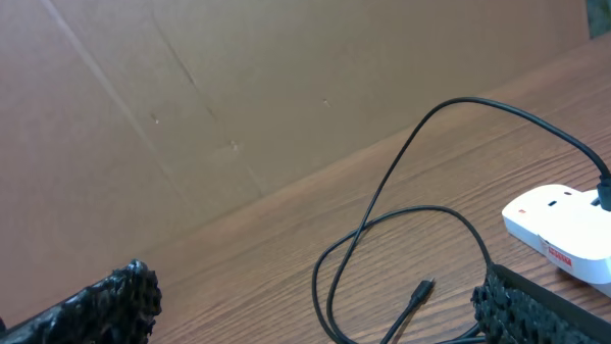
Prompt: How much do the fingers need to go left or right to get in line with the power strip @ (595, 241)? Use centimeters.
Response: right 18.1 centimeters

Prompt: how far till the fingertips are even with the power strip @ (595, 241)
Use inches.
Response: 4.2 inches

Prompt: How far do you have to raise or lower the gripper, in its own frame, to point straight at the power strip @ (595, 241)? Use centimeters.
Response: down 7.0 centimeters

